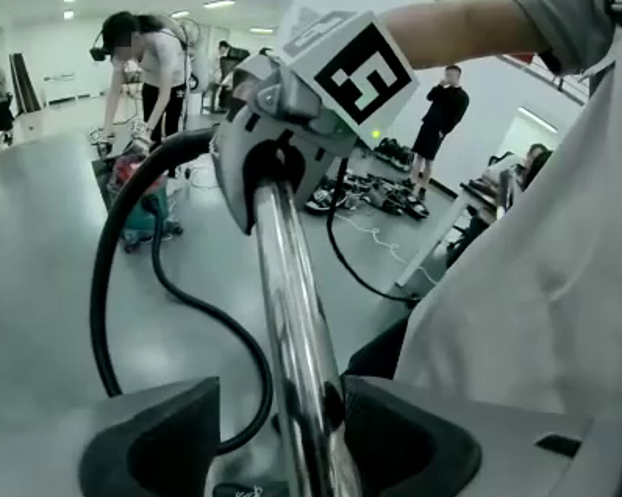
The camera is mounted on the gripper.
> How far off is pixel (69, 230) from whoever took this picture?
1.05 m
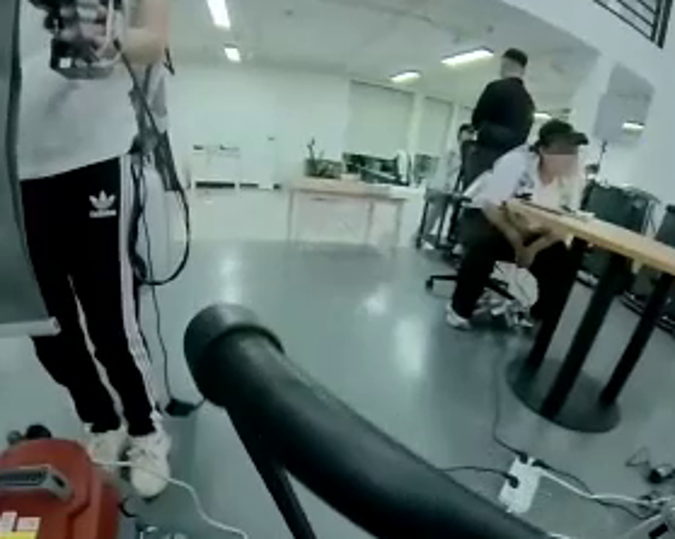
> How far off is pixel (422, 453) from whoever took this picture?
1.04 m
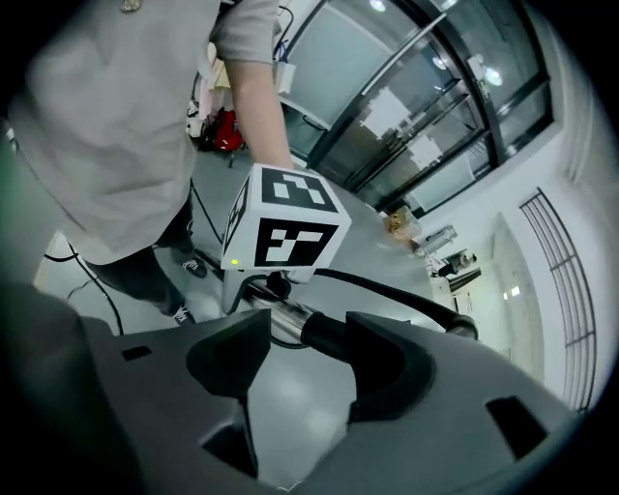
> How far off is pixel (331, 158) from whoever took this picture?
2.00 m
